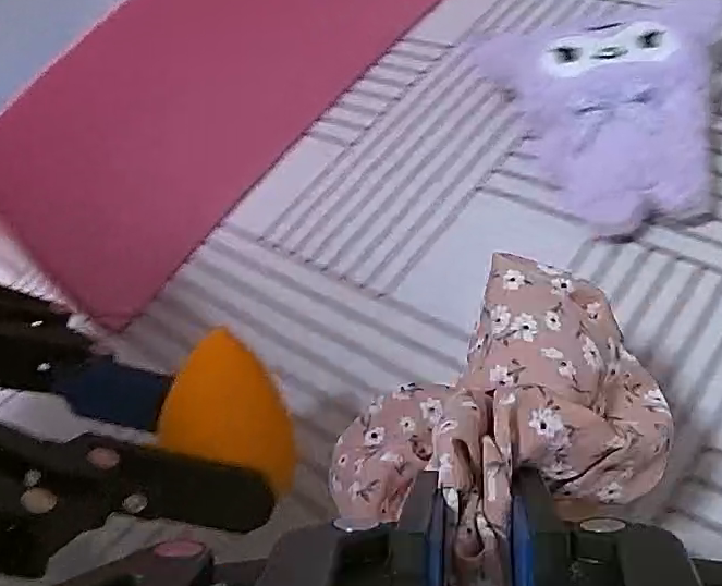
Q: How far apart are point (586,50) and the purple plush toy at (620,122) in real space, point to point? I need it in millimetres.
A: Roughly 40 millimetres in a straight line.
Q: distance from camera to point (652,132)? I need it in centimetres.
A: I'd say 25.4 centimetres.
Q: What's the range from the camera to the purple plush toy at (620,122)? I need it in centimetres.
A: The depth is 25.9 centimetres.
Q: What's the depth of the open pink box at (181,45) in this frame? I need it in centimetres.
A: 30.7 centimetres, roughly.
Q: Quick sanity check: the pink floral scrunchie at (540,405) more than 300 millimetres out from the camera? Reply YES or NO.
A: NO
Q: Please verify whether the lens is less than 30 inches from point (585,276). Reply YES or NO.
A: YES
